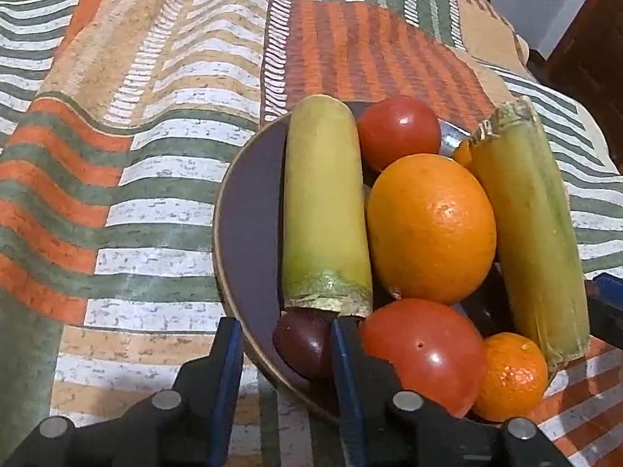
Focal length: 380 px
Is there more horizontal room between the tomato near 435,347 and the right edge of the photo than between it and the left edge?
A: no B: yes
A
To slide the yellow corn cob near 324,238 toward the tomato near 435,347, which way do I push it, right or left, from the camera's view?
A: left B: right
B
